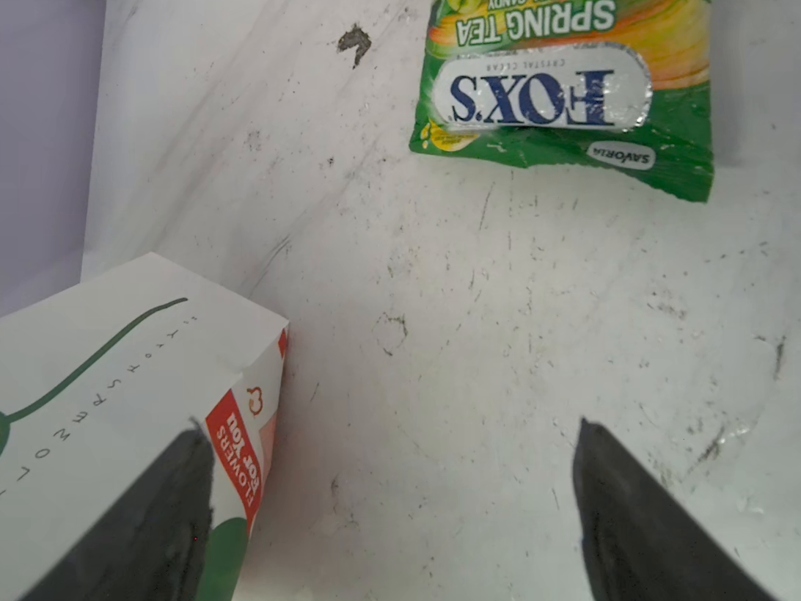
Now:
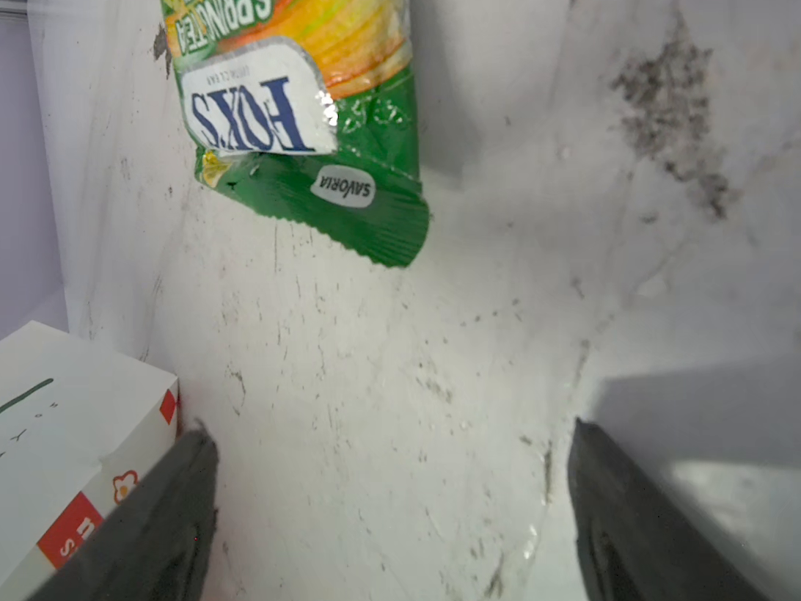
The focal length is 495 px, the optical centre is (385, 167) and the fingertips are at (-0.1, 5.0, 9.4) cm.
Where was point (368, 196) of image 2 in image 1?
[648, 163]
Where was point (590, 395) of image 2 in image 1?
out of view
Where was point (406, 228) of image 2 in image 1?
[690, 183]
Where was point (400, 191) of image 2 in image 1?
[686, 160]
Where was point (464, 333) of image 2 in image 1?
[707, 267]
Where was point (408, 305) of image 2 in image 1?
[647, 250]
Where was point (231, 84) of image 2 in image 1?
[520, 72]
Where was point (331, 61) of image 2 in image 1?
[660, 65]
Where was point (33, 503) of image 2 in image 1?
[197, 387]
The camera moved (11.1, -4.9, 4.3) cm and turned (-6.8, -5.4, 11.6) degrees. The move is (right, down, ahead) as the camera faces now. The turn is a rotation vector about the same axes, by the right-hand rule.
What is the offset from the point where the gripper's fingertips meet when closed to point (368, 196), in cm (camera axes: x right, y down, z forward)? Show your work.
Same point in image 1: (648, 163)
Lens distortion: small
With the camera's turn undone = (648, 163) rotated by (6.8, 5.4, -11.6) degrees = (703, 40)
Parallax in x = 703 - 368 = 335 px
Pixels from centre = 703 - 385 = 318 px
Depth = (focal length * move right - pixels from centre * move ahead) / parallax = (495 * 11.1 - 318 * 4.3) / 335 = (5494.5 - 1367.4) / 335 = 4127.1 / 335 = 12.3 cm
Right of the camera = (x - centre x) * depth / focal length = (368 - 385) * 12.3 / 495 = -0.4 cm
Down from the camera = (y - centre y) * depth / focal length = (196 - 167) * 12.3 / 495 = 0.7 cm
From the fingertips = (right, down, depth) - fingertips = (-0.4, 0.7, 12.3) - (-0.1, 5.0, 9.4) = (-0.3, -4.3, 2.9) cm
Between the fingers? no
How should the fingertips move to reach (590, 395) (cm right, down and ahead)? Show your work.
Same point in image 1: out of view, so can't triangulate
Depth by eye ≈ 9.6 cm
Right of the camera ≈ 4.0 cm
Down from the camera ≈ 4.1 cm
From the fingertips = (right, down, depth) - fingertips = (4.0, 4.1, 9.6) - (-0.1, 5.0, 9.4) = (4.1, -0.9, 0.2) cm
Between the fingers? maybe
